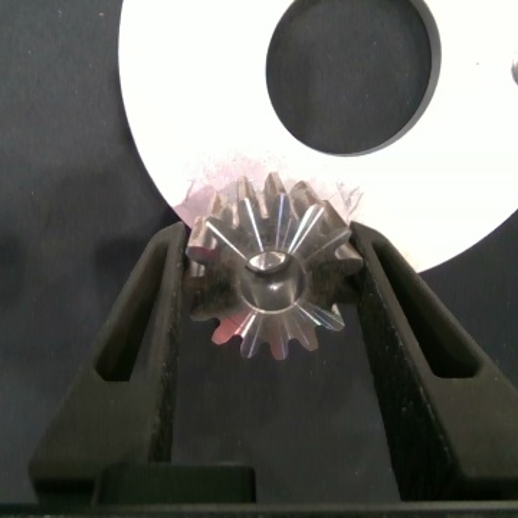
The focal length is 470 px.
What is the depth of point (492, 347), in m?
0.171
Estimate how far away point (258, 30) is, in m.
0.137
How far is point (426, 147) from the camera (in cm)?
14.3
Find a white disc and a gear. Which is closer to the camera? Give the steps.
White disc: pixel (435, 187), depth ≈ 14.7 cm
Gear: pixel (271, 253), depth ≈ 10.6 cm
Depths: 10.6 < 14.7
Closer: gear
